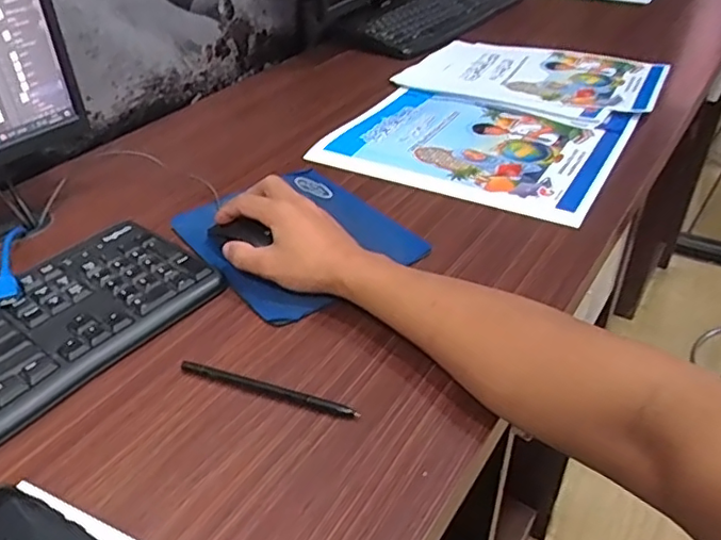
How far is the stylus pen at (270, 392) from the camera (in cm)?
44.0
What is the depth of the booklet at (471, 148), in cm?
74.8
